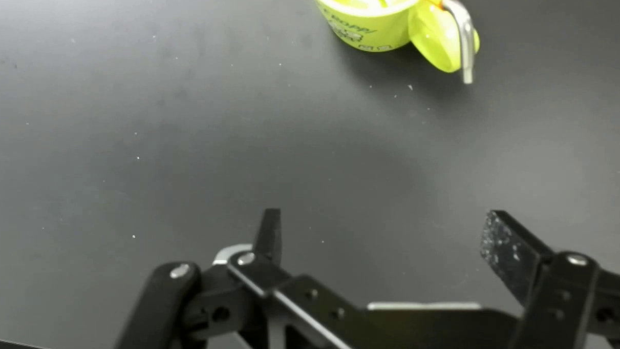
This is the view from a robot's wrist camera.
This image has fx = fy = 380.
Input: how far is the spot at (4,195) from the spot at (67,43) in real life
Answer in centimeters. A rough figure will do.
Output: Around 16 centimetres
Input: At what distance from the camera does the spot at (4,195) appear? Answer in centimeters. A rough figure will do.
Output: Around 36 centimetres
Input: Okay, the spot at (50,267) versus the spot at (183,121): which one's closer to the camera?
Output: The spot at (183,121)
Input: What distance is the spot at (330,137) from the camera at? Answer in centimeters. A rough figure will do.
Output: Around 29 centimetres
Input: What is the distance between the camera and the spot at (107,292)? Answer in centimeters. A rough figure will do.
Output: Around 36 centimetres
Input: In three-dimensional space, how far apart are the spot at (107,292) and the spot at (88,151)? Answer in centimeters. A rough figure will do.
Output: Around 13 centimetres
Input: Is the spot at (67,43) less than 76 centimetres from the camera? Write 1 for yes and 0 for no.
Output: 1
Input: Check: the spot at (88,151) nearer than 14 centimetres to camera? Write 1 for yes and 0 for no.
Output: 0
